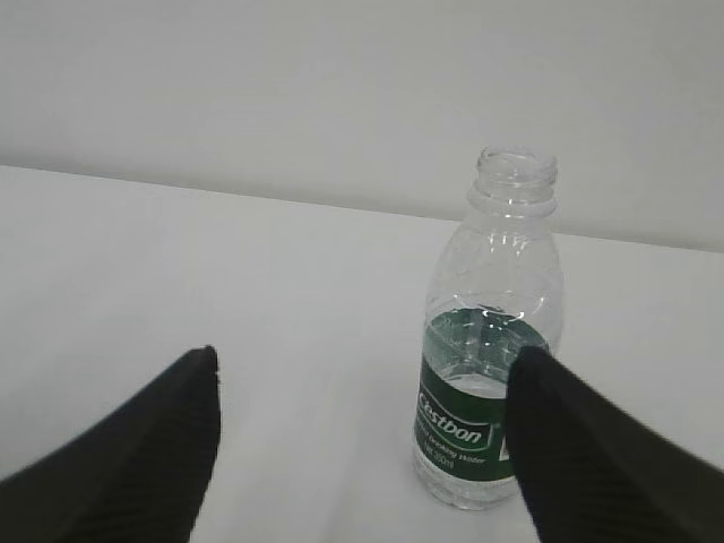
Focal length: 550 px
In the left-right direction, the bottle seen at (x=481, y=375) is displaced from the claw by 5.0 cm right.
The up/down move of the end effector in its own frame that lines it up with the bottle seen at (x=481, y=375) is 6.5 cm down.
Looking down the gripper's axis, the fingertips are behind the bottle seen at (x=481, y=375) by 8.1 cm.
